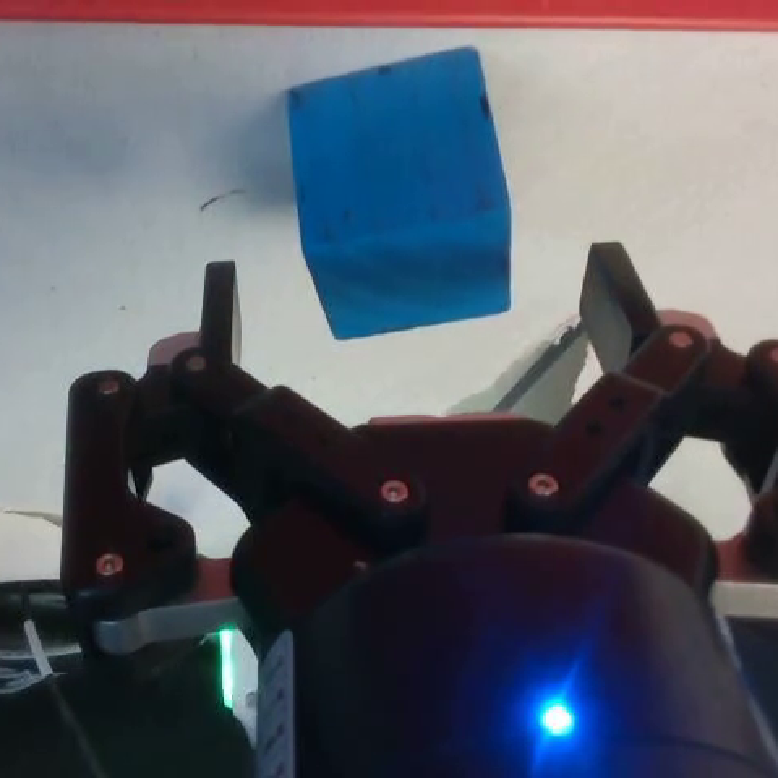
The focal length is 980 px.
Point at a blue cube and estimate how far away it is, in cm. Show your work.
Pixel: (402, 190)
Opposite edges: (377, 66), (424, 326)
Apparent size = √((424 - 377)² + (326 - 66)²) = 264 px
Physical size ≈ 6.8 cm
Depth = focal length · physical size / apparent size = 980 · 6.8 / 264 = 25.2 cm
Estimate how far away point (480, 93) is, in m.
0.24
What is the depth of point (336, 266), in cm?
24.1
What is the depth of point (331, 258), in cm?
23.9
